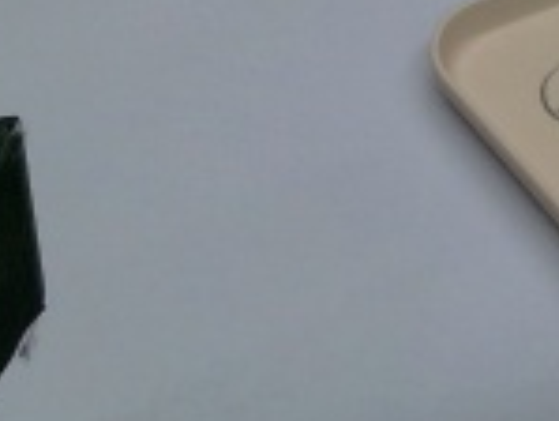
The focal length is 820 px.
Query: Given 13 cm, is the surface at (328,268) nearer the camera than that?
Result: No
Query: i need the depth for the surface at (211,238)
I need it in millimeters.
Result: I'd say 258 mm.
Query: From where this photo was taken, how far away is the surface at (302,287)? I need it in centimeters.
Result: I'd say 24.1 cm.
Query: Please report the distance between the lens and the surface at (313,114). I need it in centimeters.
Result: I'd estimate 28.8 cm.
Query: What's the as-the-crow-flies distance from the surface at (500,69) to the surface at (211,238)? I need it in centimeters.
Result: Around 11.9 cm.
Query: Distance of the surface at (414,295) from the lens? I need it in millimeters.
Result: Roughly 233 mm from the viewpoint.
